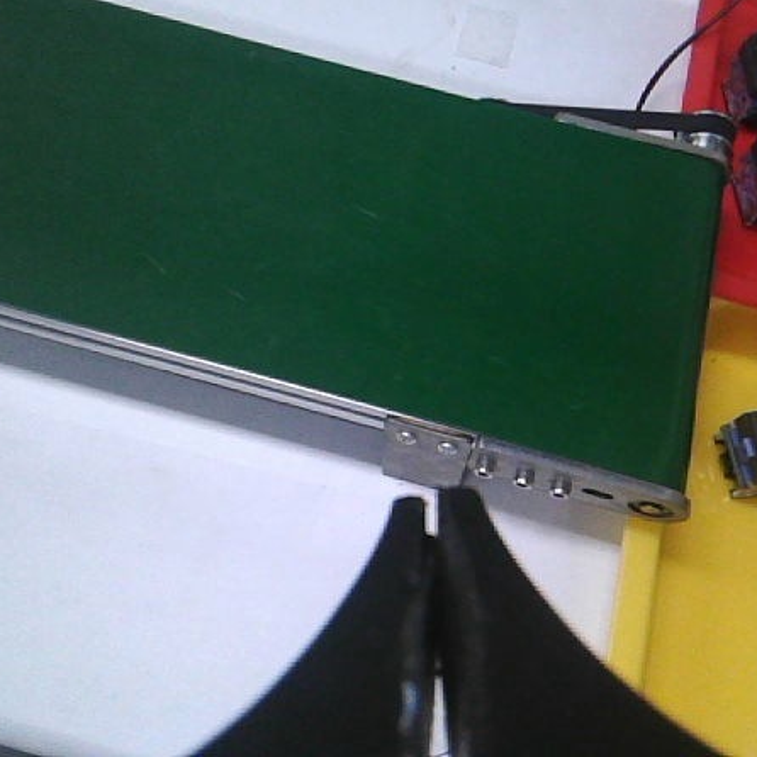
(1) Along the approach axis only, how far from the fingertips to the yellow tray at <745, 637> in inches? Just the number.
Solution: 7.1
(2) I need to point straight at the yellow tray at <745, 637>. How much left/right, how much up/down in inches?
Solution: right by 4.9, then down by 6.6
